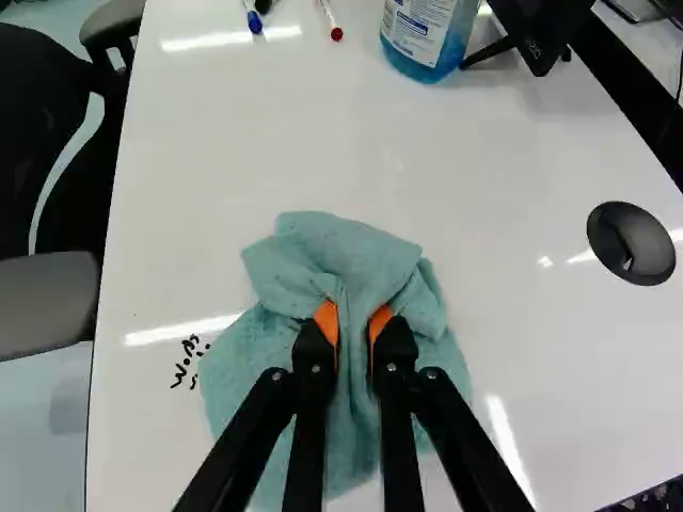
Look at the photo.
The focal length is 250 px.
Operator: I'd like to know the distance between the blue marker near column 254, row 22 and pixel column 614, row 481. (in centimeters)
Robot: 61.0cm
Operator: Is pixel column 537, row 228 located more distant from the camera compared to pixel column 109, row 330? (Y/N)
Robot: Y
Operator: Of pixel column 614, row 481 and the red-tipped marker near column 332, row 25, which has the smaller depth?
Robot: Pixel column 614, row 481
